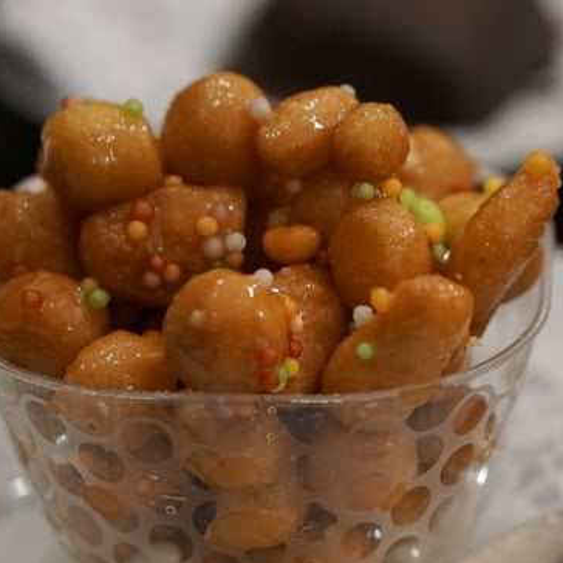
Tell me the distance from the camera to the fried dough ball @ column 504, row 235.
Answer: approximately 0.243 metres
